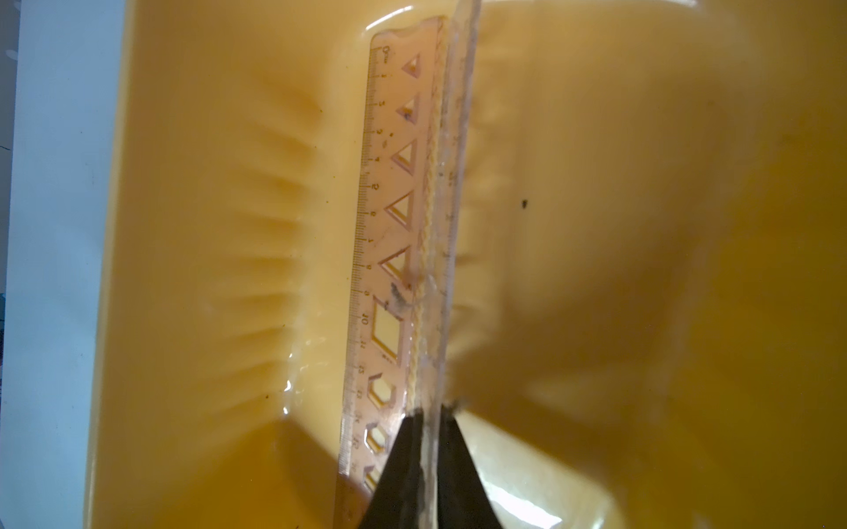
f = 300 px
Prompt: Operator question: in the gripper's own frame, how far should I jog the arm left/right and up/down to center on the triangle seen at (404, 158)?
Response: left by 8 millimetres and up by 71 millimetres

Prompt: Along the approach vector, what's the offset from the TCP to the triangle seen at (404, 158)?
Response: around 49 millimetres

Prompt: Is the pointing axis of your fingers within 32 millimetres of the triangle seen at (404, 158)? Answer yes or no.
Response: no

